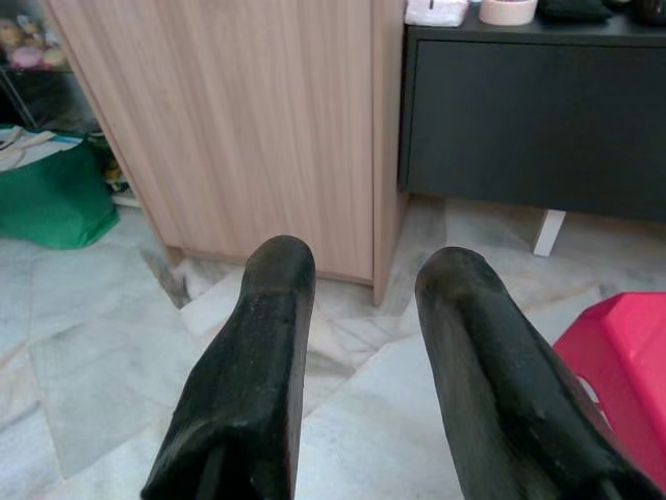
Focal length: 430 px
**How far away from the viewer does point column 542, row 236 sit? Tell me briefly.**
105.2 cm or so.

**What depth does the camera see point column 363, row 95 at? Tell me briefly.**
Approximately 64.5 cm.

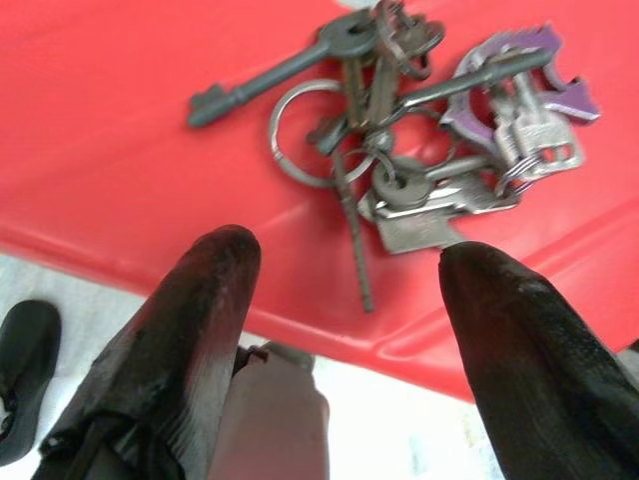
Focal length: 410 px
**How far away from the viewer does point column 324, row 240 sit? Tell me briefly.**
12.4 cm or so.

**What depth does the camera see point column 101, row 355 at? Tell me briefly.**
Approximately 6.0 cm.

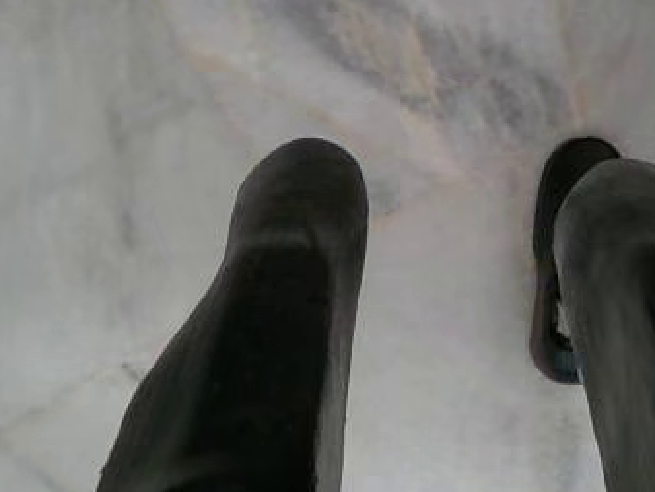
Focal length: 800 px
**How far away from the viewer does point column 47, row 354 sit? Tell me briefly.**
73.0 cm or so.

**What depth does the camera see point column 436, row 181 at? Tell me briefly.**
Approximately 64.4 cm.

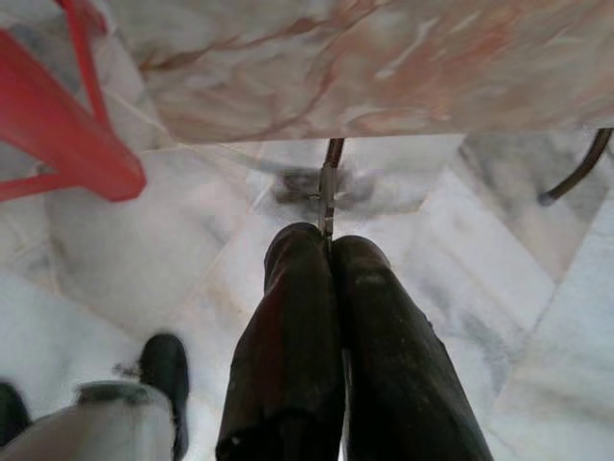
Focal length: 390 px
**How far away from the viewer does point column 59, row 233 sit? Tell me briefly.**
62.5 cm or so.

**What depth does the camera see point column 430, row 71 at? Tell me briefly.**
Approximately 31.5 cm.

